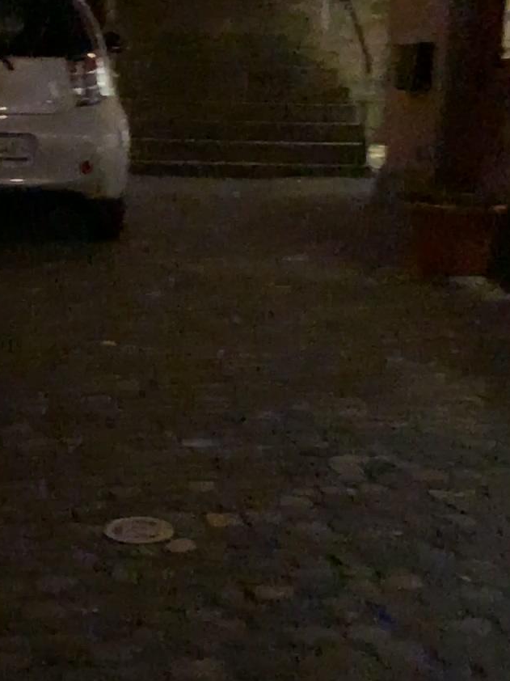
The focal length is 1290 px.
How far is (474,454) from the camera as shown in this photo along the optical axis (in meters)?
4.02

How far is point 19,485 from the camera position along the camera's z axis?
144 inches

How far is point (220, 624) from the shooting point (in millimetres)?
2873

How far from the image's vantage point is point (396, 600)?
3.01 metres

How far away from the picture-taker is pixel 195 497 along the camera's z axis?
3.60 m

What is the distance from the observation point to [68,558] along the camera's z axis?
3.20 m
